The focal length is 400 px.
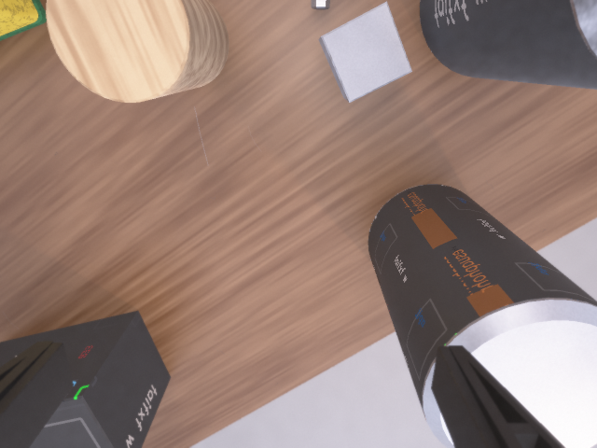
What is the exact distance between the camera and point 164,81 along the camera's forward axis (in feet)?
0.43

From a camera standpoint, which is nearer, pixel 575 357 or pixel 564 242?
pixel 575 357

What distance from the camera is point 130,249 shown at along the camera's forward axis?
9.33 inches

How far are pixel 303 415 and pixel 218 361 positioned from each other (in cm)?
97.9

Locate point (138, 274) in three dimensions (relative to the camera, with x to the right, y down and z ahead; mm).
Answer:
(-95, 30, 243)

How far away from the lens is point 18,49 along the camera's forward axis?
19.7 centimetres

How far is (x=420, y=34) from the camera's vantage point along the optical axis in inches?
7.56

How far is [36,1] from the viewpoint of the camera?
186 millimetres

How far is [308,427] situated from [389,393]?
0.841 feet

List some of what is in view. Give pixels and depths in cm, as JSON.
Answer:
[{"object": "can", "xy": [499, 315], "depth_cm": 11.1}, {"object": "cylinder", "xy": [138, 45], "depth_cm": 12.8}, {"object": "block", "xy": [366, 53], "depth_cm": 16.9}, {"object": "box", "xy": [102, 378], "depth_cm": 20.4}]

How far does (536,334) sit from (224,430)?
4.005 feet

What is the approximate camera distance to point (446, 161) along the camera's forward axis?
0.21 m

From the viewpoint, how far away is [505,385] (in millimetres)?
116

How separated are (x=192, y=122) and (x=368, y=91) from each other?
9.2 centimetres

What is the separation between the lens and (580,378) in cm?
11.5

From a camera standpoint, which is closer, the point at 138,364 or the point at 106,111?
the point at 106,111

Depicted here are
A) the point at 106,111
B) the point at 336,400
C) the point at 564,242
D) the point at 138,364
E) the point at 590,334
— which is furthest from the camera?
the point at 336,400

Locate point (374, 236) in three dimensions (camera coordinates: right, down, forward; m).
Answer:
(0.040, 0.007, 0.213)
